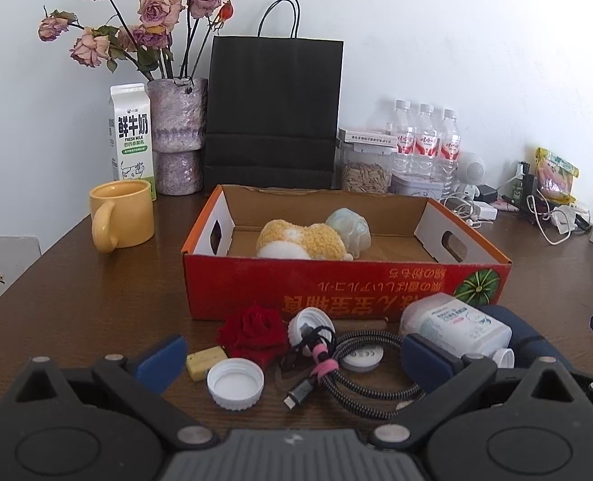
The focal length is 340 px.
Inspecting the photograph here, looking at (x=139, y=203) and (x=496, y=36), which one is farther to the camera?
(x=496, y=36)

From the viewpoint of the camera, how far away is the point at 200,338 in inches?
11.06

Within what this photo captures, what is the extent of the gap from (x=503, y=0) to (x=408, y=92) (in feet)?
1.403

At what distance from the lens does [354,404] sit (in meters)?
0.201

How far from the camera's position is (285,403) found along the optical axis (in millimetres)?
209

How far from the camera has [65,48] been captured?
58.3 cm

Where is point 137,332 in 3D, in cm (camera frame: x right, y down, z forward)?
(-14.6, 8.3, 27.8)

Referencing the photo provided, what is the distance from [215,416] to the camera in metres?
0.206

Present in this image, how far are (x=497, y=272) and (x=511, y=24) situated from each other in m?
0.781

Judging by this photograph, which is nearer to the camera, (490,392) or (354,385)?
(490,392)

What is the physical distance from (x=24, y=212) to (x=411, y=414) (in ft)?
3.466

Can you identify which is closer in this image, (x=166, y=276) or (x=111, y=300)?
(x=111, y=300)

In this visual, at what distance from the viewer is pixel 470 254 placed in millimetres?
374

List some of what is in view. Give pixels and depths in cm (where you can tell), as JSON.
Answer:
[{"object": "yellow-white plush", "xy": [297, 241], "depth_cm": 35.8}, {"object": "braided cable", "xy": [369, 379]}]

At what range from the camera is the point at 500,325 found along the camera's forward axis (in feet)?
0.775

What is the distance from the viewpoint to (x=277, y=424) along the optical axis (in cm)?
20.4

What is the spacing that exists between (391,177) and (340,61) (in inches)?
10.73

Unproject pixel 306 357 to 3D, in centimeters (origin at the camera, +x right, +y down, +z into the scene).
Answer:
(0.8, 9.3, 25.6)
